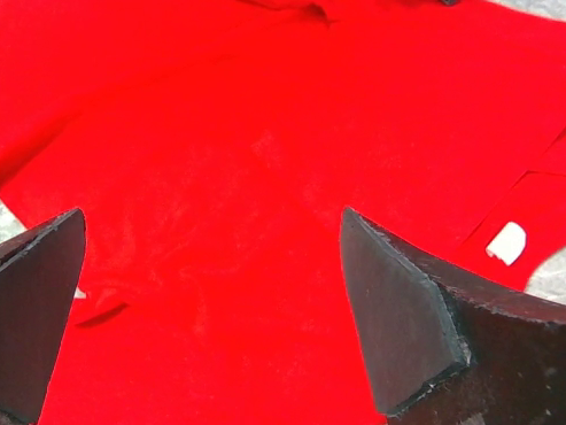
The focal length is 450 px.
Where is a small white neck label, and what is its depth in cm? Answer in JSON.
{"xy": [506, 247], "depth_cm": 31.2}
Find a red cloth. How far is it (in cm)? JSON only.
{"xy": [206, 76], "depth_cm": 40.2}
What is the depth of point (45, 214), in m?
0.403
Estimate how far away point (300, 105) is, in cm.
37.6
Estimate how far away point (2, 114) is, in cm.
44.3
